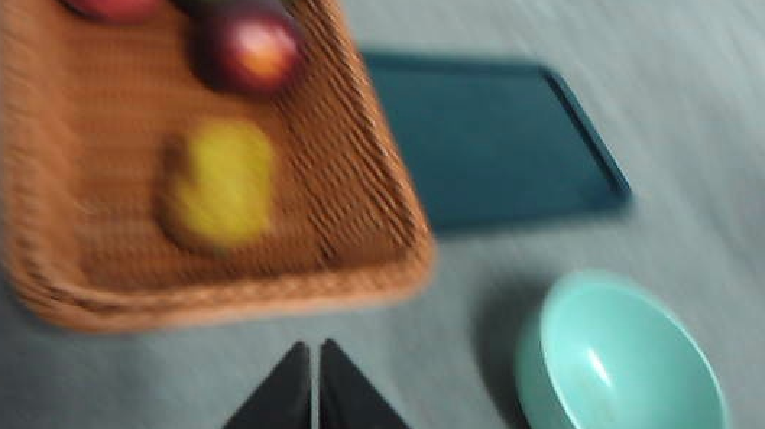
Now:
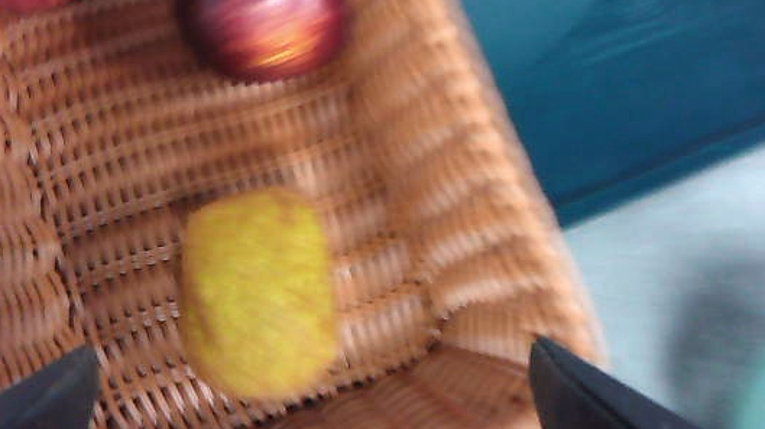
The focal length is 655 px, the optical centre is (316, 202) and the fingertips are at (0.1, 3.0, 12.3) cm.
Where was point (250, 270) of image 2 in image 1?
[232, 148]
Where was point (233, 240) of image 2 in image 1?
[221, 131]
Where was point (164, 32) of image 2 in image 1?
[176, 62]
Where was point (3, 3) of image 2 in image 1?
[86, 6]
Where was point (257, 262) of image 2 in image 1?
[237, 145]
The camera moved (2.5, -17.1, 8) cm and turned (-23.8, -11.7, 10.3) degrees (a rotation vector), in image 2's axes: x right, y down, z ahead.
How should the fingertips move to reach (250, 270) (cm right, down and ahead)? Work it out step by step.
Same point in image 1: (232, 148)
Lens distortion: small
With the camera's turn undone = (232, 148) rotated by (23.8, 11.7, -10.3) degrees = (329, -145)
Parallax in y = -145 - 270 = -415 px
Pixels from centre = -145 - 202 = -347 px
Depth = (focal length * move down - pixels from centre * move ahead) / parallax = (655 * (-17.1) - (-347) * 8) / (-415) = (-11200.5 - (-2776)) / (-415) = -8424.5 / (-415) = 20.3 cm
Right of the camera = (x - centre x) * depth / focal length = (250 - 316) * 20.3 / 655 = -2.0 cm
Down from the camera = (y - centre y) * depth / focal length = (270 - 202) * 20.3 / 655 = 2.1 cm
From the fingertips = (right, down, depth) - fingertips = (-2.0, 2.1, 20.3) - (0.1, 3.0, 12.3) = (-2.1, -0.9, 8.0) cm
Would the fingertips close on that exact spot? no
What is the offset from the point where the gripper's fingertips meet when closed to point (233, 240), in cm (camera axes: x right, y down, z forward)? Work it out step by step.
Same point in image 1: (221, 131)
Lens distortion: small
With the camera's turn undone = (221, 131) rotated by (23.8, 11.7, -10.3) degrees = (313, -163)
Parallax in y = -163 - 240 = -403 px
Pixels from centre = -163 - 202 = -365 px
Depth = (focal length * move down - pixels from centre * move ahead) / parallax = (655 * (-17.1) - (-365) * 8) / (-403) = (-11200.5 - (-2920)) / (-403) = -8280.5 / (-403) = 20.5 cm
Right of the camera = (x - centre x) * depth / focal length = (233 - 316) * 20.5 / 655 = -2.6 cm
Down from the camera = (y - centre y) * depth / focal length = (240 - 202) * 20.5 / 655 = 1.2 cm
From the fingertips = (right, down, depth) - fingertips = (-2.6, 1.2, 20.5) - (0.1, 3.0, 12.3) = (-2.7, -1.8, 8.2) cm
Would the fingertips close on that exact spot? no
